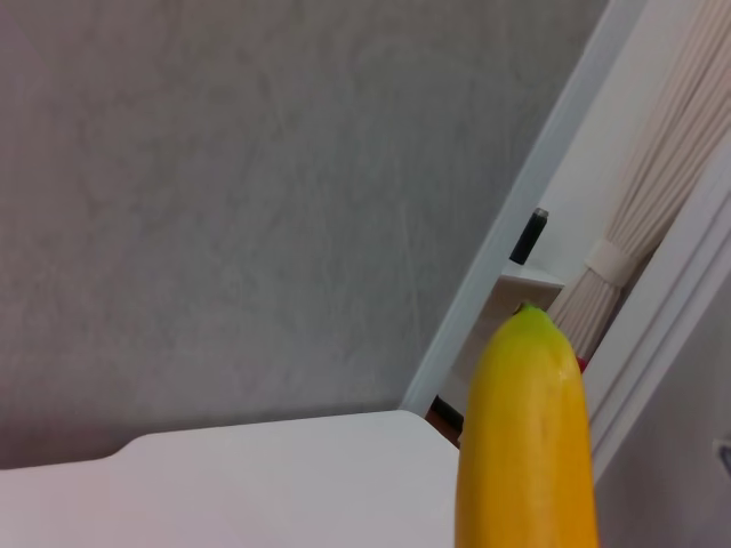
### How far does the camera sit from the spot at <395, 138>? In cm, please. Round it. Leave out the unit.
60

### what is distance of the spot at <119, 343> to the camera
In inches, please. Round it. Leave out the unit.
20

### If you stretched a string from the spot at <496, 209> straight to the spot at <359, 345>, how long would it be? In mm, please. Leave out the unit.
215

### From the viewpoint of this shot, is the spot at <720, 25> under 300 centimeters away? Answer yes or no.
yes

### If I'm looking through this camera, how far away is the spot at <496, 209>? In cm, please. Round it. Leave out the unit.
77

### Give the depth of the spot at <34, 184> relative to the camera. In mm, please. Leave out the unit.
411

